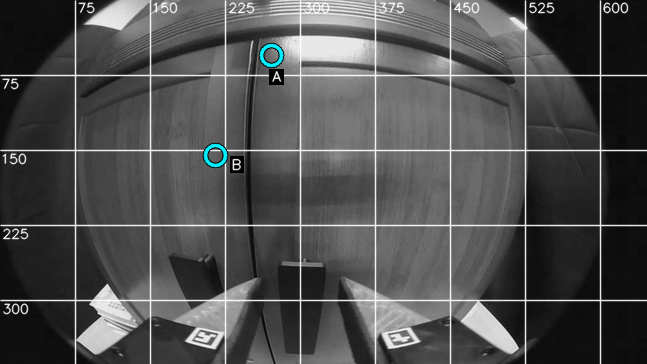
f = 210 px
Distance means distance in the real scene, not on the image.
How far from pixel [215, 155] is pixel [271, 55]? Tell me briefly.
Pixel [271, 55] and pixel [215, 155] sit about 95mm from each other.

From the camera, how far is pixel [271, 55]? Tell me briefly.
Pixel [271, 55] is at a depth of 122mm.

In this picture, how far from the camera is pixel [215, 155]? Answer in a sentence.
Seen from the camera, pixel [215, 155] lies at a depth of 130mm.

